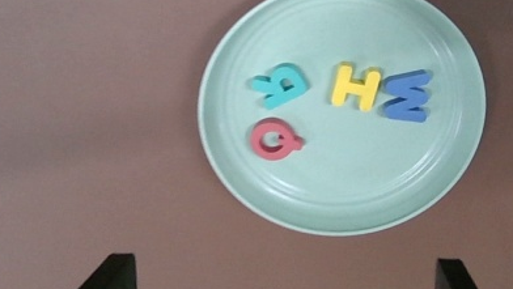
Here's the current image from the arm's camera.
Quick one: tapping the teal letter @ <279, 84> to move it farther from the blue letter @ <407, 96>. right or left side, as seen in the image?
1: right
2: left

1

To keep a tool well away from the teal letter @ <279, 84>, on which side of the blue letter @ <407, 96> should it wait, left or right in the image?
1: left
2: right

2

